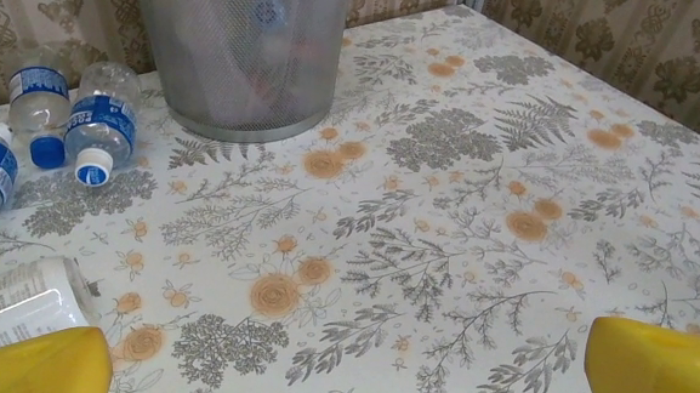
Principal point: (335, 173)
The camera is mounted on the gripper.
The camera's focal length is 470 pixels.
Taking the point where the gripper's fingers meet when closed as the origin, give the x, y, z location of the blue-labelled bottle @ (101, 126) in mm along the camera axes, x right, y down, z forward.
Answer:
-225, -78, 355
